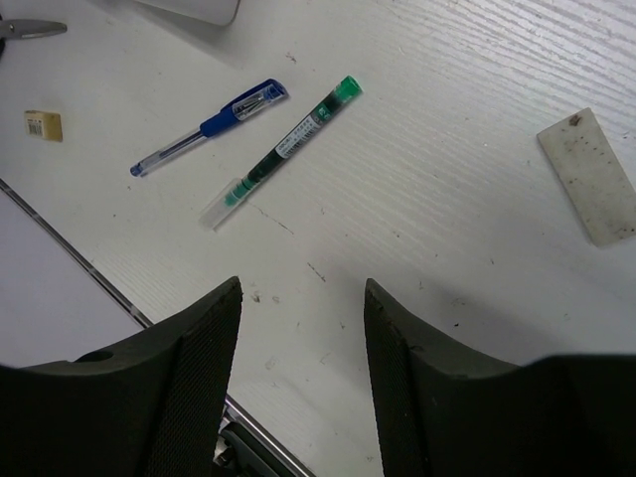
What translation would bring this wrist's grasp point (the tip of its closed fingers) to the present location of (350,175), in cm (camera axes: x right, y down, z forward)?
(2.4, -5.5, 6.9)

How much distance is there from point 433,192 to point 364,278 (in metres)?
0.064

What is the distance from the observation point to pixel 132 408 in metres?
0.062

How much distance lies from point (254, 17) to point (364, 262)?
0.510 ft

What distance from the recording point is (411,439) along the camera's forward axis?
7.3cm

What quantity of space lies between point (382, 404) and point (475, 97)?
144 mm

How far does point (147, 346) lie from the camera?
0.084 metres

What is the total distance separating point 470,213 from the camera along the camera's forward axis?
19.2cm

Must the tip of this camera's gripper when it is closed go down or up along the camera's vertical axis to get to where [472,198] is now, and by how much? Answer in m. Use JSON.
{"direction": "up", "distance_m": 0.039}

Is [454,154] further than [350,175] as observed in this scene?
No

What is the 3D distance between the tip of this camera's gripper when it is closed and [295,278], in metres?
0.104

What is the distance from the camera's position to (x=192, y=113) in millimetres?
263

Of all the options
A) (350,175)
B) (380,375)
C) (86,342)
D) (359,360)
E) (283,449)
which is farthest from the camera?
(86,342)

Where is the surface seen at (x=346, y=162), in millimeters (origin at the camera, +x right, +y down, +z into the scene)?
(16, -46, 217)

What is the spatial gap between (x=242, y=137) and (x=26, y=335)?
1.373 feet

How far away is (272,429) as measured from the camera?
29.9 cm

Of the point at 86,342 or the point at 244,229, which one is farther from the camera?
the point at 86,342

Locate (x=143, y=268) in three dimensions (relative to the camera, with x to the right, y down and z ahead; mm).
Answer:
(-148, 21, 328)

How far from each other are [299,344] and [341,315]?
4.2cm

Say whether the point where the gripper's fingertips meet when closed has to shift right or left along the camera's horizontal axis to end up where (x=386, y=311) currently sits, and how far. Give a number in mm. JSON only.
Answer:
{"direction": "right", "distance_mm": 25}

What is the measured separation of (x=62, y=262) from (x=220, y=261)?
214 millimetres

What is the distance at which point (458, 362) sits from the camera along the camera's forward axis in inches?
2.91

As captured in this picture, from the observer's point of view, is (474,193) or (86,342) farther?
(86,342)

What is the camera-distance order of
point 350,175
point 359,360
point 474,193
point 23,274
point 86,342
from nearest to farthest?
point 474,193 → point 350,175 → point 359,360 → point 86,342 → point 23,274

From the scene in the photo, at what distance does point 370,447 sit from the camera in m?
0.257

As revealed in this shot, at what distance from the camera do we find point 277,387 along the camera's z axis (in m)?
0.285

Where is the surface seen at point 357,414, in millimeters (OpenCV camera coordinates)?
(26, 112, 255)
